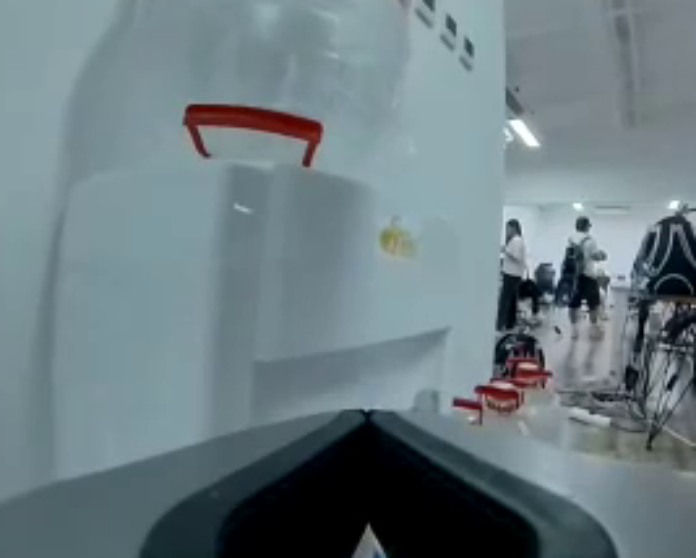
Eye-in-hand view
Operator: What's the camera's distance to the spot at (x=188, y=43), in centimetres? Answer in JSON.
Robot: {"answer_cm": 29.2}
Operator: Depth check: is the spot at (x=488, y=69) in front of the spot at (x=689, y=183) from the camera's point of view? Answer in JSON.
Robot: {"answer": true}
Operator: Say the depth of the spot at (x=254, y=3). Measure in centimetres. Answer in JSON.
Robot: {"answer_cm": 27.3}
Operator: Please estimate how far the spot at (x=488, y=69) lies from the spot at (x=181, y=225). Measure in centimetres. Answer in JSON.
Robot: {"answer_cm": 130.1}
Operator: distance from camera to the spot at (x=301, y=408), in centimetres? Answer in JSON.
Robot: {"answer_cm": 23.7}
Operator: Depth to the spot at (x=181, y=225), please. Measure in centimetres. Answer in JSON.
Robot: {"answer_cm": 19.6}
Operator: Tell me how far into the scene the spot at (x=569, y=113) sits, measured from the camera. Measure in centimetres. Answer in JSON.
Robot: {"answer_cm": 493.7}
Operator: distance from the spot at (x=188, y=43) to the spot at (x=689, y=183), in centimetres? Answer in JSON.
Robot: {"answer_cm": 672.1}
